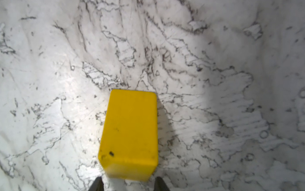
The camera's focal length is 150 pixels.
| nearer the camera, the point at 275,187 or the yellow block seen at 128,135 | the yellow block seen at 128,135 |
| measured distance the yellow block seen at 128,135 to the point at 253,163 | 8.7 centimeters |
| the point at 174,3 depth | 9.0 centimeters |
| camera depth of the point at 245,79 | 9.9 centimeters |
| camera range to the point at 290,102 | 10.3 centimeters |
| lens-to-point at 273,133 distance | 10.5 centimeters |
